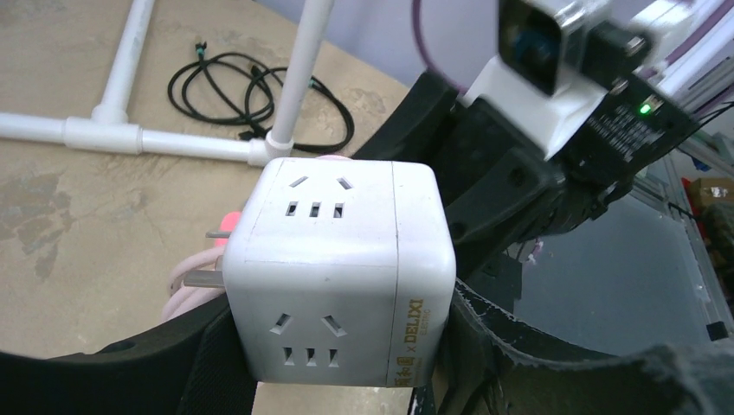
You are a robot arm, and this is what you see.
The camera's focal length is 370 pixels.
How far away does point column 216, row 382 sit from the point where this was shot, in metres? Point column 216, row 382 appears at a camera distance of 0.09 m.
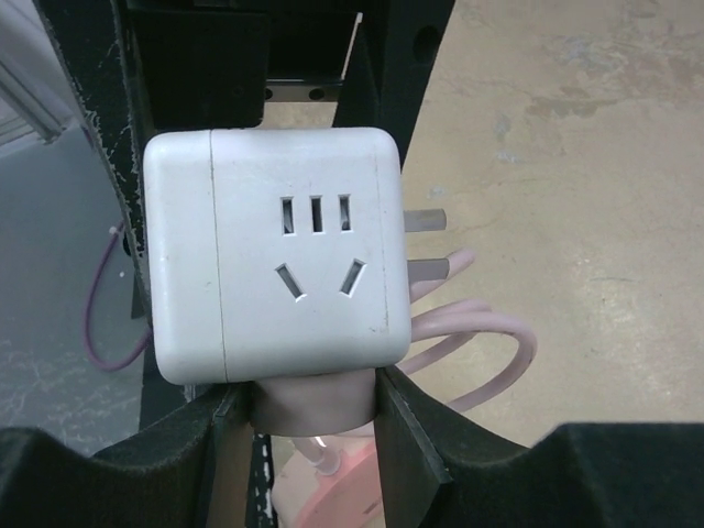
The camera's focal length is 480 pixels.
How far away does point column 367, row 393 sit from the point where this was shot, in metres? Point column 367, row 393 appears at a camera distance of 0.12 m.
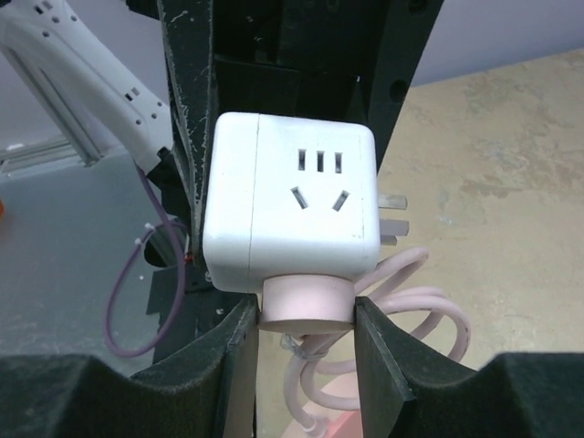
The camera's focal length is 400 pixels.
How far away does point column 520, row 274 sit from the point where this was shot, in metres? Point column 520, row 274 appears at a camera distance of 0.41 m.
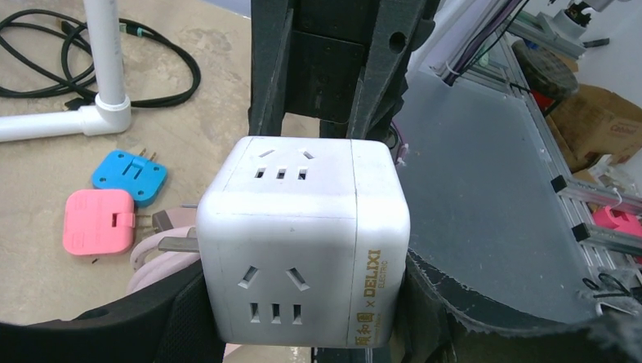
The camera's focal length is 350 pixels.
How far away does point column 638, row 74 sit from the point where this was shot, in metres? Point column 638, row 74 appears at a camera distance of 2.32 m.
